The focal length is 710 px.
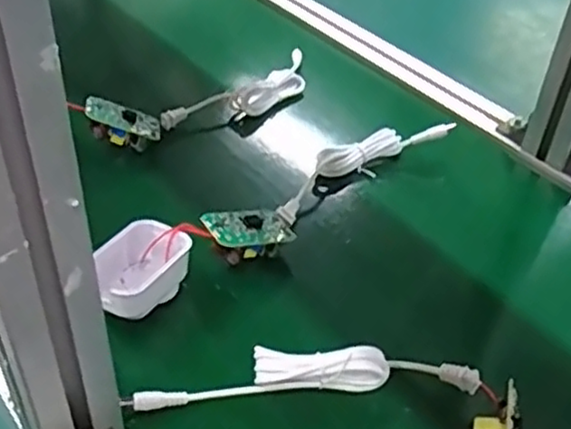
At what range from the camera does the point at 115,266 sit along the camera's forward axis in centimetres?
45.8

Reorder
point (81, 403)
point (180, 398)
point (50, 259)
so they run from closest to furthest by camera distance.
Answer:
point (50, 259) → point (81, 403) → point (180, 398)

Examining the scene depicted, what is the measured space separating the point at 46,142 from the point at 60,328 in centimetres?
9.2

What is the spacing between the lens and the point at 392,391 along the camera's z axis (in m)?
0.416

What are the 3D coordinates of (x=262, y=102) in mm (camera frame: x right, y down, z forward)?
(-20, -101, 636)

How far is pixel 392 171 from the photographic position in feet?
1.931

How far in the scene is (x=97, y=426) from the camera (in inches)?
13.51

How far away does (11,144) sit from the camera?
230mm

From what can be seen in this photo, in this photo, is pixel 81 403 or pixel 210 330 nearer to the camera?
pixel 81 403

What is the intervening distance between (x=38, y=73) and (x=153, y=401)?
228 millimetres

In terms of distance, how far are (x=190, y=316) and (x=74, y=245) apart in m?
0.211

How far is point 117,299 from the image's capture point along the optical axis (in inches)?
16.08

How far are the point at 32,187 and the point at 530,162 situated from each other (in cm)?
46.7

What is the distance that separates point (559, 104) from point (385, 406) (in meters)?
0.297

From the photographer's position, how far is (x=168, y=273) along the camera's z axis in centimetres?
43.7

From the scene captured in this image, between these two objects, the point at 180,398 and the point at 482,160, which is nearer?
the point at 180,398

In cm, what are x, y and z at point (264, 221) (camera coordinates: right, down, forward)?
(-1.5, 0.5, 49.6)

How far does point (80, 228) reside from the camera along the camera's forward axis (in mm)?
269

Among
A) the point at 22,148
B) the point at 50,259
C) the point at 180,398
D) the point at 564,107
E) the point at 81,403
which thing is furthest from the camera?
the point at 564,107

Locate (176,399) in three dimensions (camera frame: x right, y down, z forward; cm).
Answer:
(-6.1, 10.4, 39.7)

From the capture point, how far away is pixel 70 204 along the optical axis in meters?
0.255

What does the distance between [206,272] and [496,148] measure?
0.283 metres

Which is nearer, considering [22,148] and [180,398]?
[22,148]
